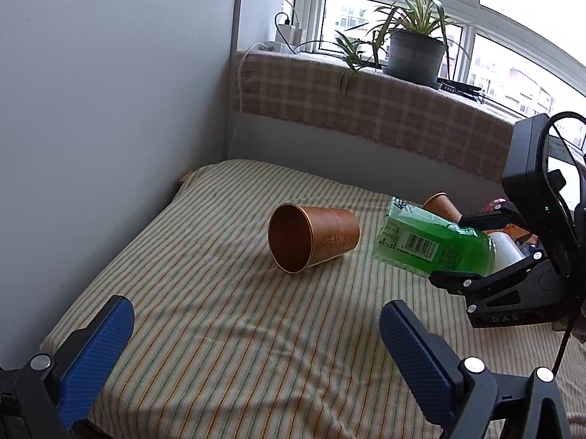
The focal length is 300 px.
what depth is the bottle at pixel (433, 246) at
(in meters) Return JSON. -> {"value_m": 0.221}
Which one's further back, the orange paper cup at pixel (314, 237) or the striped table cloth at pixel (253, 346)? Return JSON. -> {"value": "orange paper cup"}
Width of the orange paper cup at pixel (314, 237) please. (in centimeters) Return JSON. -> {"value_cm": 5.9}
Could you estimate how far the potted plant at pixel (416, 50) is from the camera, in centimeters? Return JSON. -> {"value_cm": 49.7}
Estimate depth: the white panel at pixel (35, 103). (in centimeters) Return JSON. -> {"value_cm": 21.5}
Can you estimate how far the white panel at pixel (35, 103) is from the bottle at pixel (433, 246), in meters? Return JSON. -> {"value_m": 0.386}
